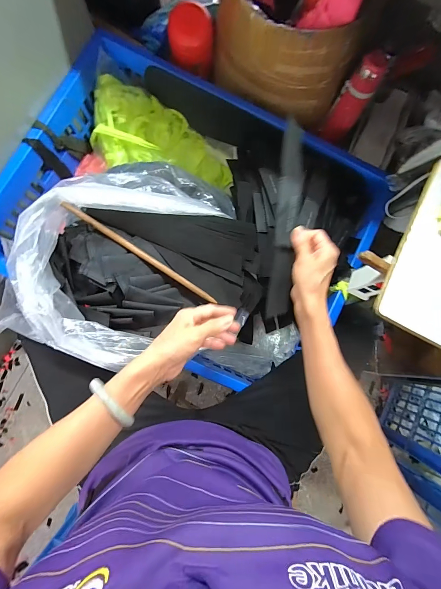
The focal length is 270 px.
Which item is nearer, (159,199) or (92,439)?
(92,439)

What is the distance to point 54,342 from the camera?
434 millimetres

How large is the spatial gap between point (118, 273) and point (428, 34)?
44.04 inches

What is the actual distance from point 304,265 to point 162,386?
0.776 m

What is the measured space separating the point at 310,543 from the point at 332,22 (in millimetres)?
774

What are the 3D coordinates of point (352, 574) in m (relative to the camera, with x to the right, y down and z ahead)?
(0.085, 0.181, 0.178)

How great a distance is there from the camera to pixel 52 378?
52.0 cm

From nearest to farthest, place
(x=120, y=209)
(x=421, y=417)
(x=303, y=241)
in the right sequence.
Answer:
1. (x=303, y=241)
2. (x=120, y=209)
3. (x=421, y=417)

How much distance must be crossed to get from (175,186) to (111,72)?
406 millimetres

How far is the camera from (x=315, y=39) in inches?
21.01

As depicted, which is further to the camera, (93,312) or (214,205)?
(214,205)

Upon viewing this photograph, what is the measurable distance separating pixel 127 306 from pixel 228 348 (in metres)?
0.320

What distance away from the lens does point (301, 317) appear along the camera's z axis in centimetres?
39.5

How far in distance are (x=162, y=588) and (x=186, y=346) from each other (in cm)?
20.8

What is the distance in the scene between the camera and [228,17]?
1.932 ft

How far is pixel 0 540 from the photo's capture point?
0.227m

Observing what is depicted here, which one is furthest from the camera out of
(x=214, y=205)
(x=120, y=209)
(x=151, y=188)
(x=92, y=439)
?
(x=214, y=205)

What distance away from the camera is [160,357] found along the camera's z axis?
0.326 metres

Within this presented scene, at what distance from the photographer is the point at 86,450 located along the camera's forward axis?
0.290m

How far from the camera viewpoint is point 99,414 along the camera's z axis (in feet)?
0.981

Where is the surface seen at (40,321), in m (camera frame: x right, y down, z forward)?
(-0.280, 0.041, 0.428)

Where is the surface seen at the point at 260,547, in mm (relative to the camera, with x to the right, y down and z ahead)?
(28, 173, 188)

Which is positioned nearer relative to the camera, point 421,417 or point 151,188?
point 151,188
